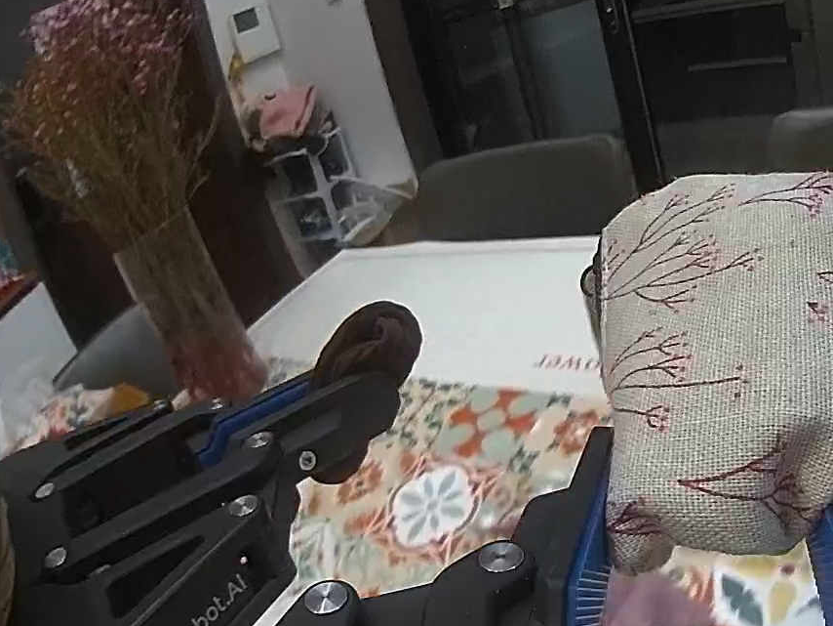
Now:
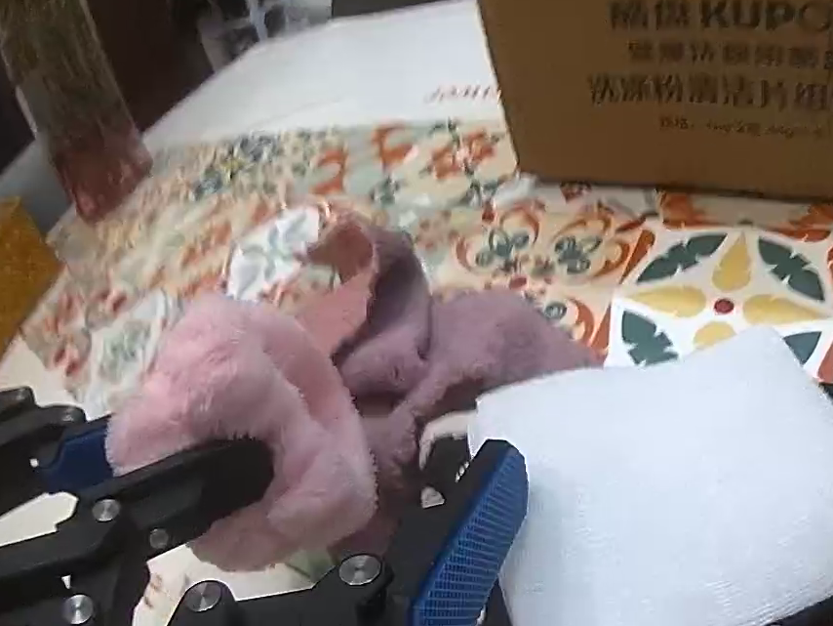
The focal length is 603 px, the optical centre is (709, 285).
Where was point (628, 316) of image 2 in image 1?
[725, 579]
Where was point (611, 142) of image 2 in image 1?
hidden
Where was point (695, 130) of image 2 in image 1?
hidden
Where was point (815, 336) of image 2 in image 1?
out of view
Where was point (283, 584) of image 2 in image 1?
out of view
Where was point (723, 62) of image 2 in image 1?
hidden
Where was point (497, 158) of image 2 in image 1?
hidden
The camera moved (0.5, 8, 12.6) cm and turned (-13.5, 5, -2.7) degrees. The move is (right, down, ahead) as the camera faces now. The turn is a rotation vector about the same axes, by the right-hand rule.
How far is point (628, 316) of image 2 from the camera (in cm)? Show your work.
In image 1: (725, 579)
Lens distortion: too large to triangulate
Estimated depth ≈ 23.3 cm
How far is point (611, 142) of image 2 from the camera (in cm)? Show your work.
In image 1: hidden, so can't triangulate
Estimated depth ≈ 27.1 cm
